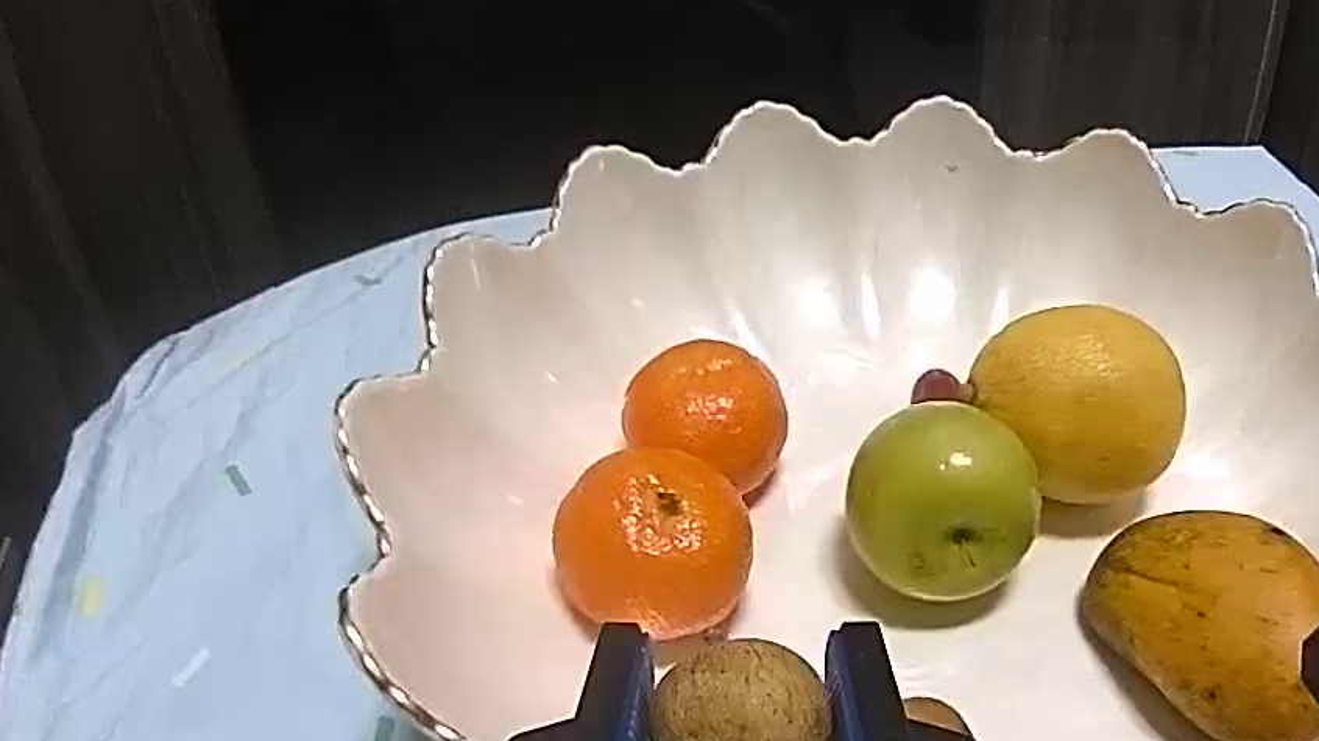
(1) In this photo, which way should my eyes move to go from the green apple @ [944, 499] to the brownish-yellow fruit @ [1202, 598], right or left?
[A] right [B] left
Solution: A
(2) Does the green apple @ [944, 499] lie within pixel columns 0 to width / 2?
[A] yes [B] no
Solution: B
